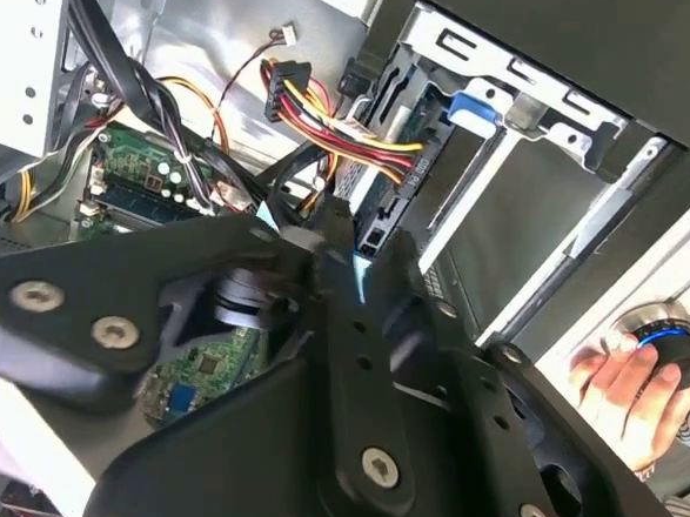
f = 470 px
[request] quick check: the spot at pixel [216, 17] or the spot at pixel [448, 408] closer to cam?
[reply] Looks like the spot at pixel [448, 408].
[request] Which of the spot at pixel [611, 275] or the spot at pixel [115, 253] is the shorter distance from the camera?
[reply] It looks like the spot at pixel [115, 253] is nearer.
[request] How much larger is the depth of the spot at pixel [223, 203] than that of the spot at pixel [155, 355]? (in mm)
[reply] That's about 214 mm.
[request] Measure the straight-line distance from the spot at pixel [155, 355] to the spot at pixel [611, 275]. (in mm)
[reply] Approximately 177 mm.
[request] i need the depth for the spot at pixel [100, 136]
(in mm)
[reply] I'd estimate 307 mm.
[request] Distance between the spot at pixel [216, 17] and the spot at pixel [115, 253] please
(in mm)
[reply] They're about 258 mm apart.
